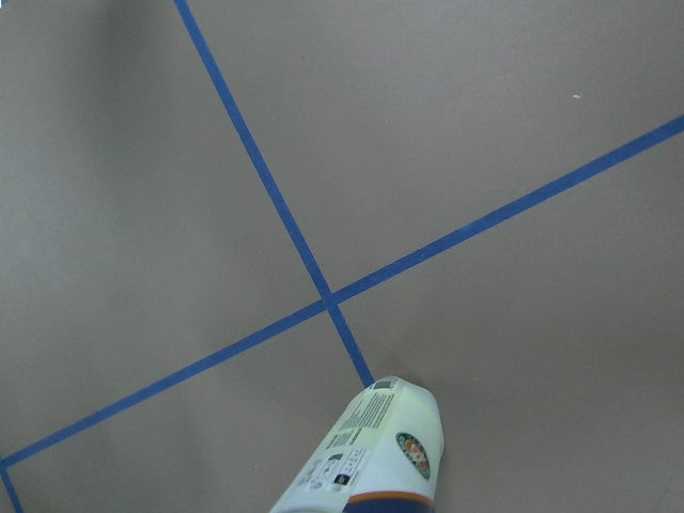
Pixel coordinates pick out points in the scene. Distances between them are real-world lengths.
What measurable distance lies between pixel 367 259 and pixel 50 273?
0.318m

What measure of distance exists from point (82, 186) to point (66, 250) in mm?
65

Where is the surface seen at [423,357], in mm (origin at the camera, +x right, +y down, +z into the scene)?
(65, 82, 391)

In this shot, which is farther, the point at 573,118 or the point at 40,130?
the point at 40,130

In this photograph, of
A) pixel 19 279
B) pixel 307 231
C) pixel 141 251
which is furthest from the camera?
pixel 19 279

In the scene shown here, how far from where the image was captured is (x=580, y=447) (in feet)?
1.192

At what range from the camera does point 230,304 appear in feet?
1.424

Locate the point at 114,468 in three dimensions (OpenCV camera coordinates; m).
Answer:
(-0.219, 0.206, 0.474)

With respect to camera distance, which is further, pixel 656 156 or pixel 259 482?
pixel 259 482

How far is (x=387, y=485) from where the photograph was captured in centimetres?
22.6

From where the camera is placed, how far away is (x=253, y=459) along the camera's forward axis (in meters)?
0.434

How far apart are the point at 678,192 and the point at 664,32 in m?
0.112

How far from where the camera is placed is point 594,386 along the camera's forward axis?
0.359 m

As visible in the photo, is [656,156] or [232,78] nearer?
[656,156]

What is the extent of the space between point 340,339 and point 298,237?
9.2 cm

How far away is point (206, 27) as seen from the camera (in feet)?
1.409

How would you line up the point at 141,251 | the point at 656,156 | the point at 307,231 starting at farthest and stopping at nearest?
the point at 141,251 → the point at 307,231 → the point at 656,156

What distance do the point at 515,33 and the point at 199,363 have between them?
376 millimetres

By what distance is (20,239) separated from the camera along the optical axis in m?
0.492

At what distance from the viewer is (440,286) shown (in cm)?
38.6

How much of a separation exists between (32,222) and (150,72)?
0.193m

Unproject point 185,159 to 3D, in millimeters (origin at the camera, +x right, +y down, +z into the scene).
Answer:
(-140, -85, 440)

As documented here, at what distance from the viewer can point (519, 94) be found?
0.365 meters
